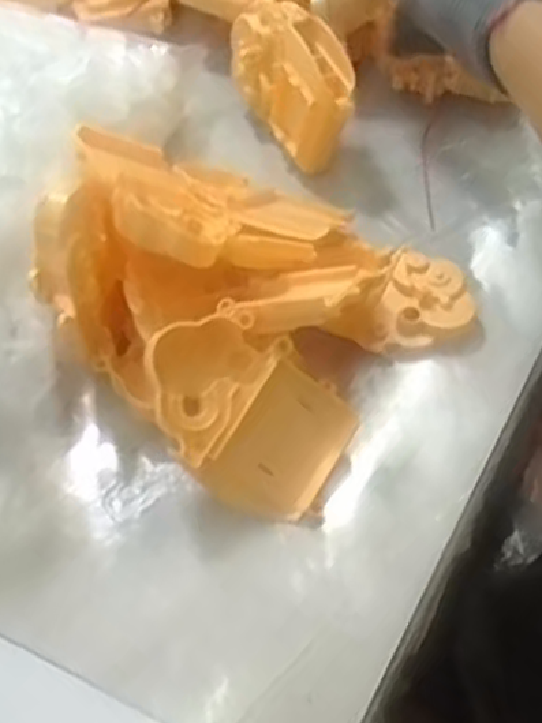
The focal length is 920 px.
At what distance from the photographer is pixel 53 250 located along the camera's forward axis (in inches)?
15.98

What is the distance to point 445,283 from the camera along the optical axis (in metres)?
0.489

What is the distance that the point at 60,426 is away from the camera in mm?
441

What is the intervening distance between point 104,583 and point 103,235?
0.506 ft

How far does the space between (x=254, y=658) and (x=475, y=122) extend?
0.363 m

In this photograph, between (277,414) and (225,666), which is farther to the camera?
(277,414)

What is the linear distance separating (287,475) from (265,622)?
6.9cm

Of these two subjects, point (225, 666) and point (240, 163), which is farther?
point (240, 163)

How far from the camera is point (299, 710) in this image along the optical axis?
364 mm

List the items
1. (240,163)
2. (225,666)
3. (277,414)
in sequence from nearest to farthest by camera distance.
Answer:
1. (225,666)
2. (277,414)
3. (240,163)

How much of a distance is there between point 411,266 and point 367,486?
0.436ft

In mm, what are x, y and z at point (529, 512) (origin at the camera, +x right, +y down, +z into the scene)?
(141, 82, 494)

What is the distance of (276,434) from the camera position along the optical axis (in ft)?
1.376

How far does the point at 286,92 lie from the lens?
1.782 ft

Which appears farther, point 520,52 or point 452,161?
point 452,161

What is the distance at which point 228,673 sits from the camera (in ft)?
1.229

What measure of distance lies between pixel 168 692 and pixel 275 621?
53mm

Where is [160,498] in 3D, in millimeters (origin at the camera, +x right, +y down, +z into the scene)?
(-50, 63, 422)

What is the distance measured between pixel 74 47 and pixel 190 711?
337 millimetres

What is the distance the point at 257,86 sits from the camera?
0.560 m

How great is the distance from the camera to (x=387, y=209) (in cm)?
54.8

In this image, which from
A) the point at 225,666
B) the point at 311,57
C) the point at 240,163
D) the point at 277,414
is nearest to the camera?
the point at 225,666

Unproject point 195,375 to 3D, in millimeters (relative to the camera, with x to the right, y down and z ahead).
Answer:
(-34, 7, 427)
